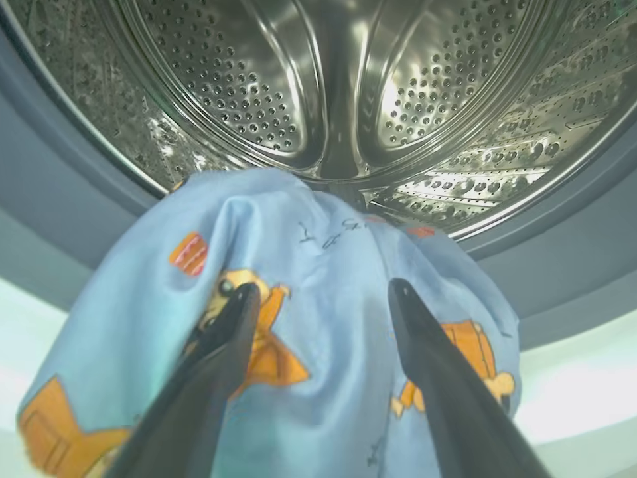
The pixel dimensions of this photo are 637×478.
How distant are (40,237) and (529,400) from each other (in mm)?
246

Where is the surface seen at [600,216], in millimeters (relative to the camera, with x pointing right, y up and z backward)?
(130, 10, -143)

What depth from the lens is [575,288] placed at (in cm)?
13.4

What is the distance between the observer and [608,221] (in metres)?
0.14

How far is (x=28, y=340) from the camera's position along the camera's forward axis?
127 mm

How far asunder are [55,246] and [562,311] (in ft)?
0.67

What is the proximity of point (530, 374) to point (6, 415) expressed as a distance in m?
0.25

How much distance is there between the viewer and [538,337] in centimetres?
14.4

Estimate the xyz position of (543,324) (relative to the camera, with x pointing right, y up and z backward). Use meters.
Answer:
(0.098, -0.038, -0.138)

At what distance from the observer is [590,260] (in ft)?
0.45

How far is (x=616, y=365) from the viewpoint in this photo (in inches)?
6.24

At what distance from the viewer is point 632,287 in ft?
0.40

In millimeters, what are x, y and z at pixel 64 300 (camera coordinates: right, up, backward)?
(-92, -22, -121)

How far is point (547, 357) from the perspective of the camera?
159 millimetres

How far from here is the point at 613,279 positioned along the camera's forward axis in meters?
0.13
